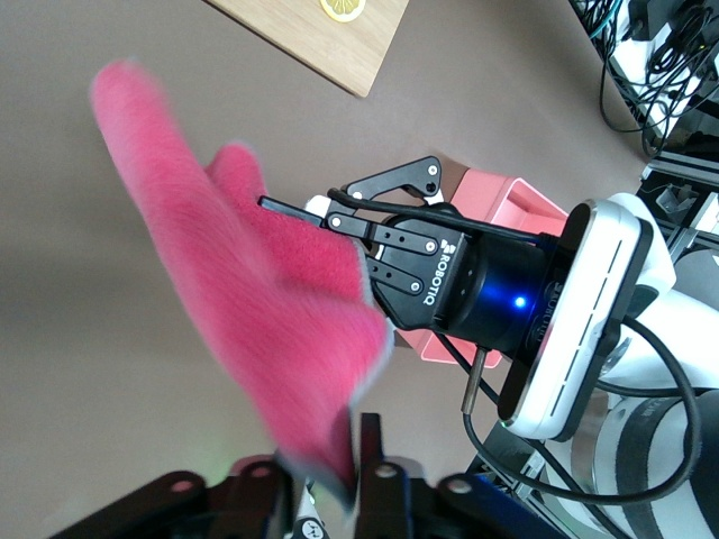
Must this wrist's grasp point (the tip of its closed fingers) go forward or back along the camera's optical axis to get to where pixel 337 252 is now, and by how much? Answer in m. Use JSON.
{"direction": "forward", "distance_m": 0.039}

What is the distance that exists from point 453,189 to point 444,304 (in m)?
0.509

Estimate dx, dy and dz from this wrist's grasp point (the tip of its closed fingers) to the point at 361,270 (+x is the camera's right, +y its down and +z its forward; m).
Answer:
(0.009, -0.064, 0.039)

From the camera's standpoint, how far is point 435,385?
95.0cm

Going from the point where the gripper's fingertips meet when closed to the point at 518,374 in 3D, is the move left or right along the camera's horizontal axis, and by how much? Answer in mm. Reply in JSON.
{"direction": "right", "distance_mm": 92}

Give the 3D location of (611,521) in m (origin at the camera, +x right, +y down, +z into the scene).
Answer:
(0.156, 0.155, 0.271)

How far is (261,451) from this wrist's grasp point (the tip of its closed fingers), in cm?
63.3

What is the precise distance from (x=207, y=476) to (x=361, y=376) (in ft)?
2.138

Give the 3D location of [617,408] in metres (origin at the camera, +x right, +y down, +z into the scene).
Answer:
(0.167, 0.088, 0.283)

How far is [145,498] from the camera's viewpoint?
104 millimetres

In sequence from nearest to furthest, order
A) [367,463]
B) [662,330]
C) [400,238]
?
[367,463]
[400,238]
[662,330]

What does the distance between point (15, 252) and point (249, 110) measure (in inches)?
10.68

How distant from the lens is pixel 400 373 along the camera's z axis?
0.855 m

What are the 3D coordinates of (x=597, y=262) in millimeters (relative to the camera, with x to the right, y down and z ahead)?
(110, -6, 204)

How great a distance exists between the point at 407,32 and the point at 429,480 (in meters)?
1.041

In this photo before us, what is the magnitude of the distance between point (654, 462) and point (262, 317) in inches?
9.74

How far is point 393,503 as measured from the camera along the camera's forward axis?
3.90 inches

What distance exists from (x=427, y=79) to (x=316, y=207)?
454 millimetres

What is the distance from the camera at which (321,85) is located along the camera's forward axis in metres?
0.514

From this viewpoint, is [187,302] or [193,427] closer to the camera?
[187,302]

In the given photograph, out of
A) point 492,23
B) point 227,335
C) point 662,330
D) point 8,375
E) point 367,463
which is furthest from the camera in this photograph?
point 492,23

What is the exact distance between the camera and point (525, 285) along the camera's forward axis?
9.15 inches

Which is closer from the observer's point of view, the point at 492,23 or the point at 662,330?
the point at 662,330

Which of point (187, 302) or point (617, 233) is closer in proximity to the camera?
point (187, 302)

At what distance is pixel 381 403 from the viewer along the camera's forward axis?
0.867m

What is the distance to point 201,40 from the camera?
425 millimetres

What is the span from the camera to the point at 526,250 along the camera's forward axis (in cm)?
23.7
